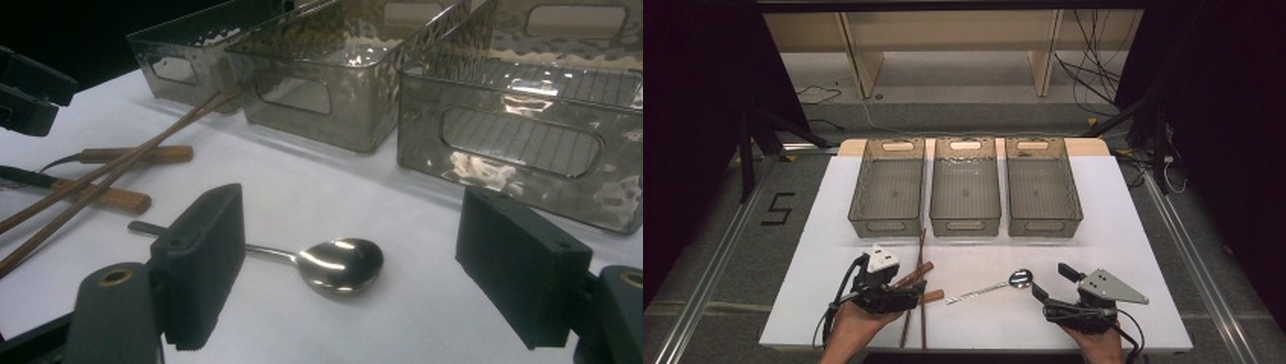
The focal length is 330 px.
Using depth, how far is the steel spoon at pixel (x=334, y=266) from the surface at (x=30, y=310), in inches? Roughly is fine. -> 7
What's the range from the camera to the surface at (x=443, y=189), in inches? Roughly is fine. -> 9
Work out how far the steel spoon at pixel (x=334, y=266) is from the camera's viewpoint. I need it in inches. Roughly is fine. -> 7
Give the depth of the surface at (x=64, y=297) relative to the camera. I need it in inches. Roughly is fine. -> 8
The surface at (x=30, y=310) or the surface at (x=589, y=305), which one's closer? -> surface at (x=589, y=305)
